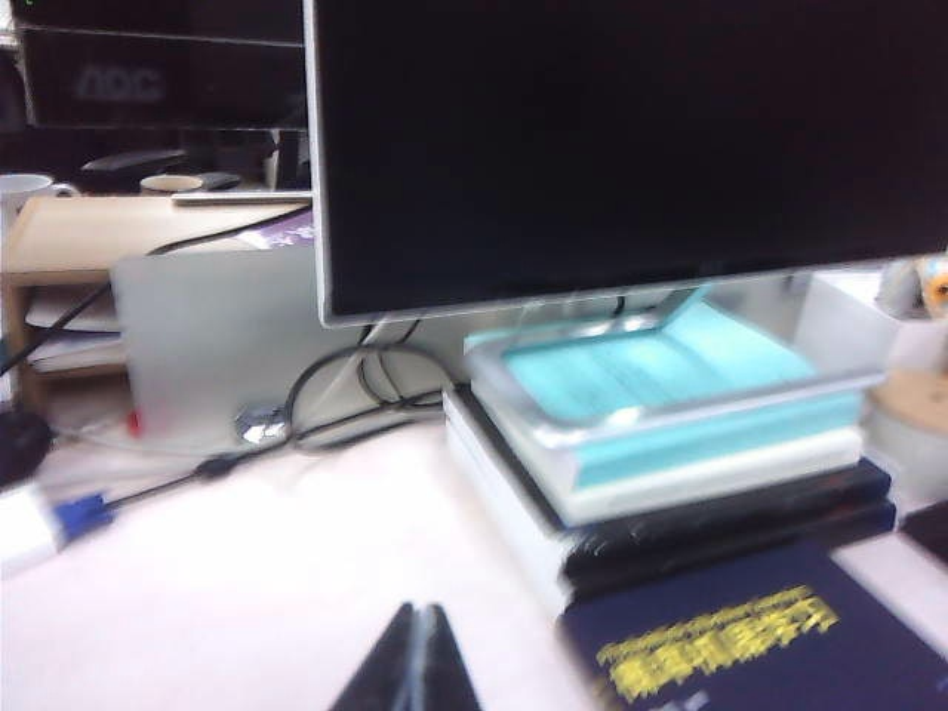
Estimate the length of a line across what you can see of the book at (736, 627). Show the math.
True size ≈ 20.7 cm
Edge pixels: (562, 627), (905, 627)
Apparent size = 905 - 562 = 343 px
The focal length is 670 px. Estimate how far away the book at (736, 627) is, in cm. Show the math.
Depth = focal length · true size / apparent size = 670 · 20.7 / 343 = 40.4 cm
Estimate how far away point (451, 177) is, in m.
0.351
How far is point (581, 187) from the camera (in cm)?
38.4
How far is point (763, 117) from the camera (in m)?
0.412
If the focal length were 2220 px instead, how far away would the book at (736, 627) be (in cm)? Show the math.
Depth = focal length · true size / apparent size = 2220 · 20.7 / 343 = 134.0 cm
